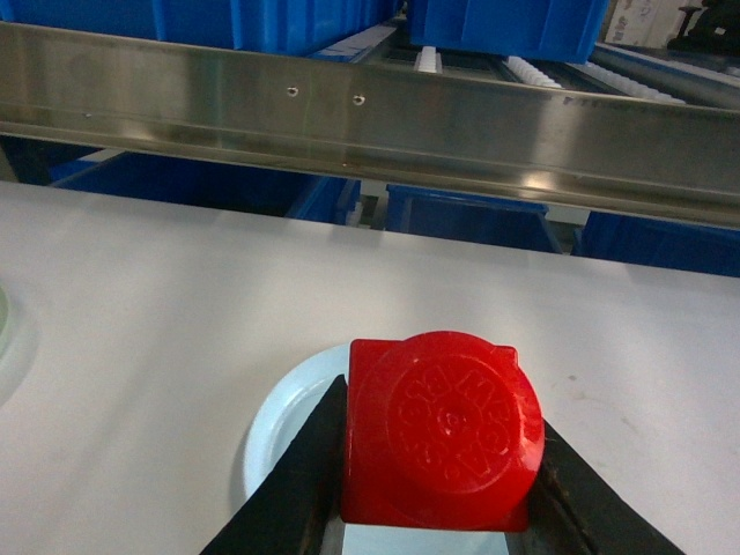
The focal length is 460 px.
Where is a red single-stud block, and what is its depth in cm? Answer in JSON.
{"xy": [445, 444], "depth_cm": 6.6}
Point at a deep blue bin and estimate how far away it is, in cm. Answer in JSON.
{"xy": [507, 216], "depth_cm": 117.7}
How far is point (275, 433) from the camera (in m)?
0.32
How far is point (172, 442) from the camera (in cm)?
31.2
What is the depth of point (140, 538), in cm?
26.7
